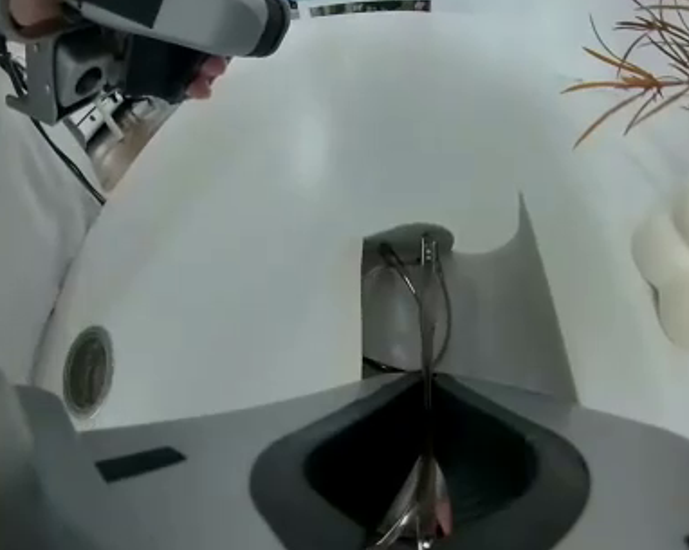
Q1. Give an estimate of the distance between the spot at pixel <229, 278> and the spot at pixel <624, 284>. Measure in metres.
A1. 0.244

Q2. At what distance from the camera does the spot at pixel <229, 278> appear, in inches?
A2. 6.9

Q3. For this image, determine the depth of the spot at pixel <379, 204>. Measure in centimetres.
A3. 17.4

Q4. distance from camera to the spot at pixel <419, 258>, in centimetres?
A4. 14.5

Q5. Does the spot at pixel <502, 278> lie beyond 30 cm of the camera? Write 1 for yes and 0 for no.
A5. 0

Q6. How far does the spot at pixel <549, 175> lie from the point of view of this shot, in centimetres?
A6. 15.4

